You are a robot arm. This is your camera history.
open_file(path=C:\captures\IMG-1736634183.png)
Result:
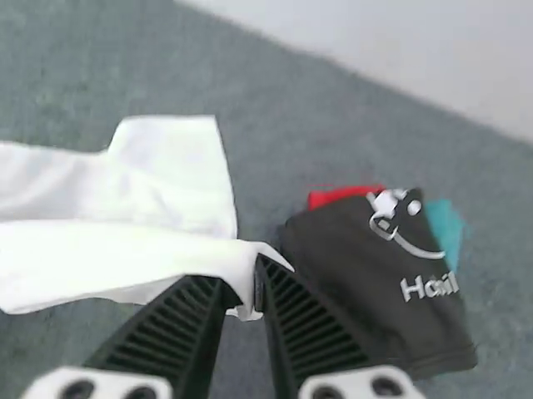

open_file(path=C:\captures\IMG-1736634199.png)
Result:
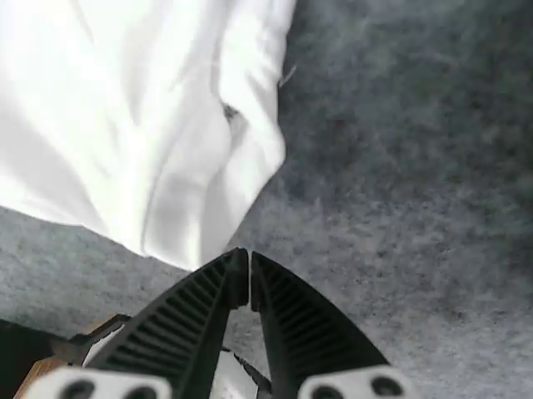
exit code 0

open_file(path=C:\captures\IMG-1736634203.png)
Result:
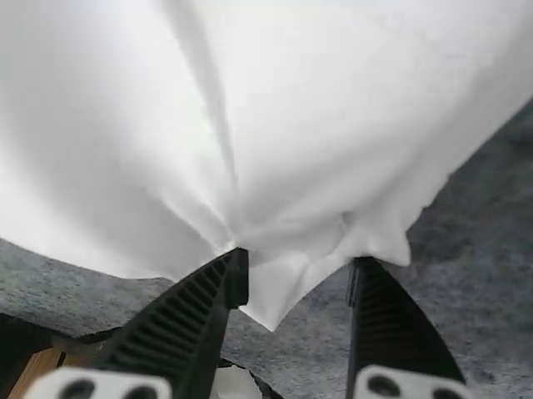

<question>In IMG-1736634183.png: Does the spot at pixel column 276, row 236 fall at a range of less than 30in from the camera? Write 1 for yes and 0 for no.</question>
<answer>1</answer>
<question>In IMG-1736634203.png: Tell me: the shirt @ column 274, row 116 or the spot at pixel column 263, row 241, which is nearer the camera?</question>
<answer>the shirt @ column 274, row 116</answer>
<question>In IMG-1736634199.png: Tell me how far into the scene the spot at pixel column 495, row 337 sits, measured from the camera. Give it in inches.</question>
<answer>6.6in</answer>
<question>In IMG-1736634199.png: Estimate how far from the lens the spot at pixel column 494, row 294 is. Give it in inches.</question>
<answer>5.8in</answer>
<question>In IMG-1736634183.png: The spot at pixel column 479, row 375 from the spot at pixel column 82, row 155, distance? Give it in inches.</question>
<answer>17.9in</answer>
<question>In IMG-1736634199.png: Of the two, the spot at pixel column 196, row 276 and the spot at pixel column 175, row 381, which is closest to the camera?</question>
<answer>the spot at pixel column 175, row 381</answer>
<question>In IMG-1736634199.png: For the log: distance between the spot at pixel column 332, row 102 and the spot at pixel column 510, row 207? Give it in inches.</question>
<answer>2.6in</answer>
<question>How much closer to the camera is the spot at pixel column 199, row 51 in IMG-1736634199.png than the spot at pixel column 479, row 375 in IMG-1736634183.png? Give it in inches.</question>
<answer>11.6in</answer>
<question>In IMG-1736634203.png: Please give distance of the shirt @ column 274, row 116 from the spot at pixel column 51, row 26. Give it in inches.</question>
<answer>2.1in</answer>
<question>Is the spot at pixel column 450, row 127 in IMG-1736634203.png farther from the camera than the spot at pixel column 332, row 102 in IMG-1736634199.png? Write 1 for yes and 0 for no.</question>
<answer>0</answer>
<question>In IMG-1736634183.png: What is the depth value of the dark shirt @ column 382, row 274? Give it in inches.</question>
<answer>13.4in</answer>
